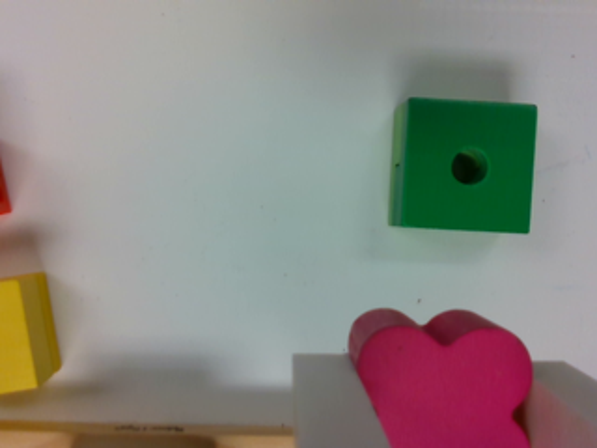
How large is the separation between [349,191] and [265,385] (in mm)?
108

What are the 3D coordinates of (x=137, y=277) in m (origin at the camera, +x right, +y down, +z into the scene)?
(-0.081, 0.027, 0.286)

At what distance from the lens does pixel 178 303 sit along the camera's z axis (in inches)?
11.33

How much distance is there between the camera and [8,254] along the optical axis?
282 mm

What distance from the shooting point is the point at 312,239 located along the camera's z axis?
0.953 feet

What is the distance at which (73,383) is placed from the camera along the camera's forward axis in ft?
0.940

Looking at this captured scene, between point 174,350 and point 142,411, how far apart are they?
0.034m

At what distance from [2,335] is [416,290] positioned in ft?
0.644

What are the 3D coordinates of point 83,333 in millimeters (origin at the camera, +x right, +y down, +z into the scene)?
(-107, 55, 286)

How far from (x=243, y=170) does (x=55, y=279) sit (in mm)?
107

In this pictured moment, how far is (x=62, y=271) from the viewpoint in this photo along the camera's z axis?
0.932 feet

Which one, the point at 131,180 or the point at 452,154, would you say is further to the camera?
the point at 131,180

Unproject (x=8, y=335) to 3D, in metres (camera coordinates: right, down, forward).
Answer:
(-0.129, 0.050, 0.256)

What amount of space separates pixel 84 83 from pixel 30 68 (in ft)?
0.087

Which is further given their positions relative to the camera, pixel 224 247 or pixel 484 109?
pixel 224 247

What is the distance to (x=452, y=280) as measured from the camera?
0.969 ft

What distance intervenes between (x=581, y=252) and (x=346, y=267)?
123mm

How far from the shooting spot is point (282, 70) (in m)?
0.287

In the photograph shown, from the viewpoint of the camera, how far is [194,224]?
0.941ft

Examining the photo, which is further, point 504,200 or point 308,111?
point 308,111

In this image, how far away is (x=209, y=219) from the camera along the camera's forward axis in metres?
0.287
